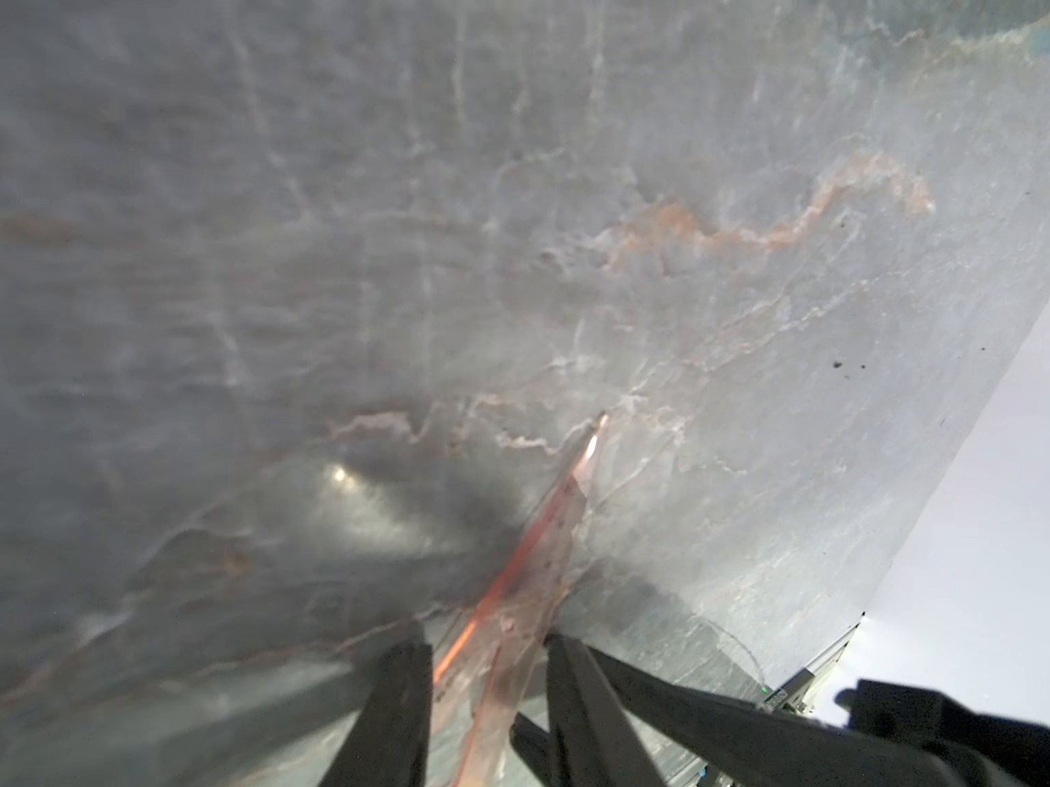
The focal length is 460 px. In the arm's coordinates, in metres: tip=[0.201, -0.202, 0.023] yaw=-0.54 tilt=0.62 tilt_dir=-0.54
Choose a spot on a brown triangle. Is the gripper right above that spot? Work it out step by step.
Brown triangle: pixel (537, 561)
Where the gripper would land: (457, 634)
Offset right in the picture ≈ 0.022 m
Offset up in the picture ≈ 0.008 m
Picture right, in the arm's axes = (cos(yaw), sin(yaw)) = (cos(-0.54), sin(-0.54)) = (0.858, -0.514)
Picture up, in the arm's axes = (-sin(yaw), cos(yaw)) = (0.514, 0.858)
Move = offset right · picture right + offset up · picture up = 0.022 · (0.858, -0.514) + 0.008 · (0.514, 0.858) = (0.023, -0.004) m
New position = tip + move = (0.201, -0.202) + (0.023, -0.004) = (0.224, -0.206) m
Length of the move = √(0.023² + (-0.004)²) = 0.023 m
Lined up (within 0.02 m)? 0.023 ≥ 0.02, so no
